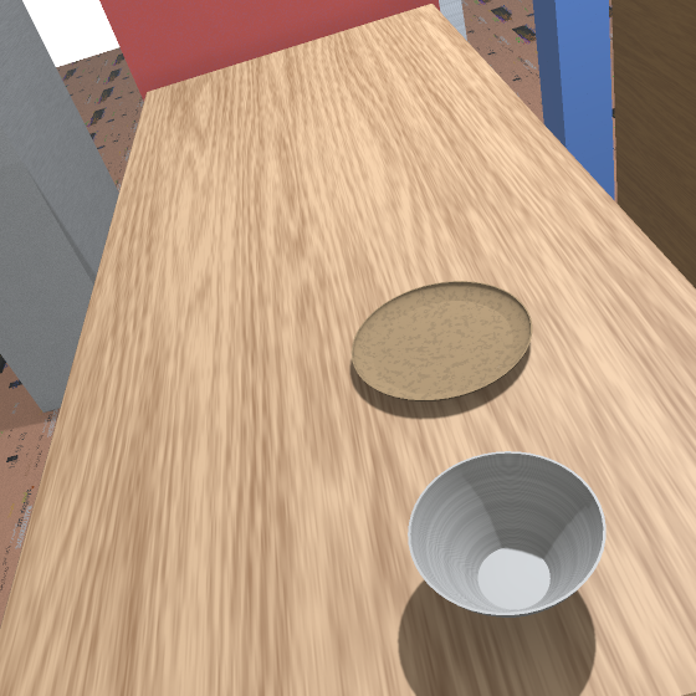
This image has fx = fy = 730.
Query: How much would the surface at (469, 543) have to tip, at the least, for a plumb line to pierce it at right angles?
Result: ~56°
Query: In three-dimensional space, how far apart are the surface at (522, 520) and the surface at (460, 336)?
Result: ~18.7 cm
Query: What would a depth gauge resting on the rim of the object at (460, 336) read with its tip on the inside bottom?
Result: ~0.9 cm
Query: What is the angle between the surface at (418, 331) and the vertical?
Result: ~90°
